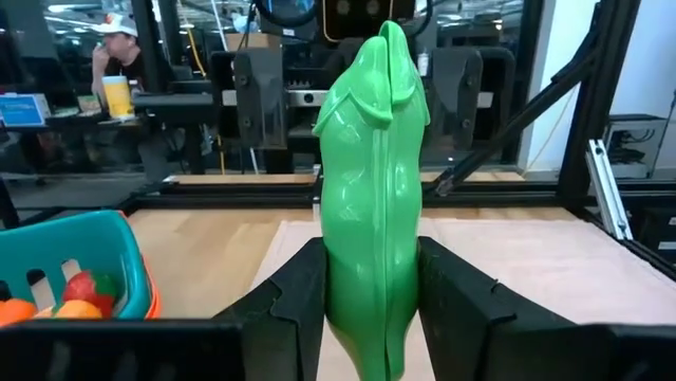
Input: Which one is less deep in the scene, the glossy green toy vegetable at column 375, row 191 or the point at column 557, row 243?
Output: Of the glossy green toy vegetable at column 375, row 191 and the point at column 557, row 243, nearest the camera position is the glossy green toy vegetable at column 375, row 191.
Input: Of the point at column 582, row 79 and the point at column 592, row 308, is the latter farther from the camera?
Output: no
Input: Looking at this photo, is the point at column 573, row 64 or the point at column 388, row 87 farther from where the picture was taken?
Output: Between the point at column 573, row 64 and the point at column 388, row 87, the object deeper in the scene is the point at column 573, row 64.
